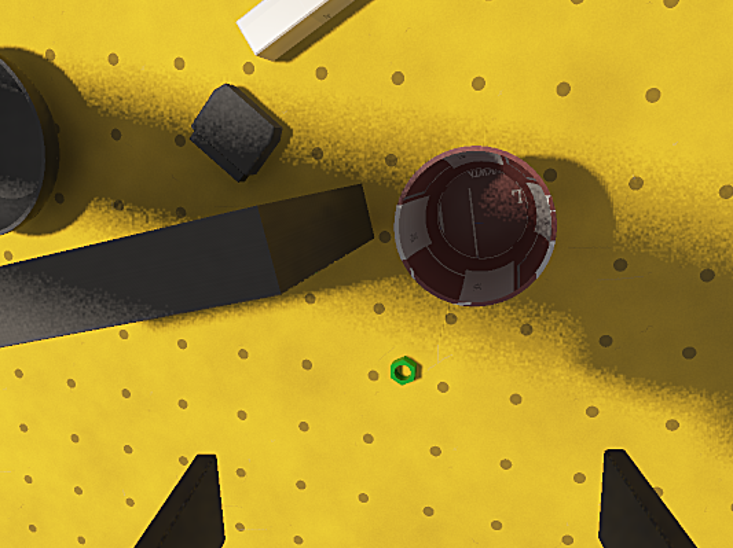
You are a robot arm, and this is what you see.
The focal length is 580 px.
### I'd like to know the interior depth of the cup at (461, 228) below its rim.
~0.06 m

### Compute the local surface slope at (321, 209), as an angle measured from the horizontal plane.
~90°

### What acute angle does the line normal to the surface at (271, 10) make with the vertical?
~0°

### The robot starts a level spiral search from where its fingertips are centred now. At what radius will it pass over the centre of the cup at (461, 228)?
~0.04 m

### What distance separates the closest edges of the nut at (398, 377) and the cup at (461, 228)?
~0.06 m

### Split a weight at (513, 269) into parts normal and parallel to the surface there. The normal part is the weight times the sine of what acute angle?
~9°

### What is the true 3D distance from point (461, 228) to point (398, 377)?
~0.09 m

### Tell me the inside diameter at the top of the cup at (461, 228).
~0.06 m

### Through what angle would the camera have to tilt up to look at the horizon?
~71°

